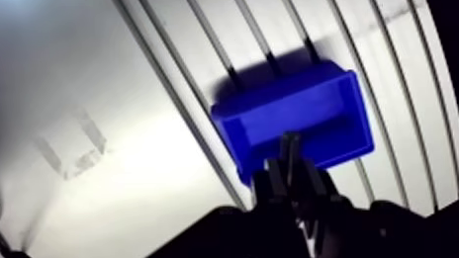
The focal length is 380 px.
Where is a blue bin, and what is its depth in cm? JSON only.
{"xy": [310, 105], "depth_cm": 47.7}
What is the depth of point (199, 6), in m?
0.436
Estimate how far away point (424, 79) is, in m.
0.461
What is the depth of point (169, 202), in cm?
52.3
